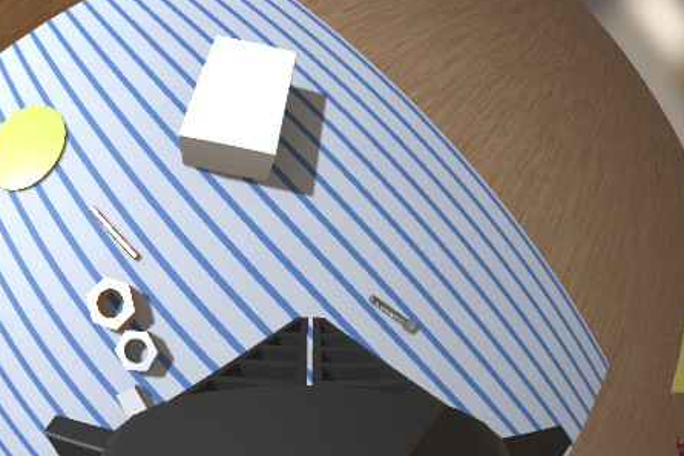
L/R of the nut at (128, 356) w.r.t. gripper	left
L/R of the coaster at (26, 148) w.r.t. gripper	left
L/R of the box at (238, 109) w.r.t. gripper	left
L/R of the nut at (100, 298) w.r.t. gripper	left
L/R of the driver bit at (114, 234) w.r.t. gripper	left
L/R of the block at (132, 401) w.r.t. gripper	left
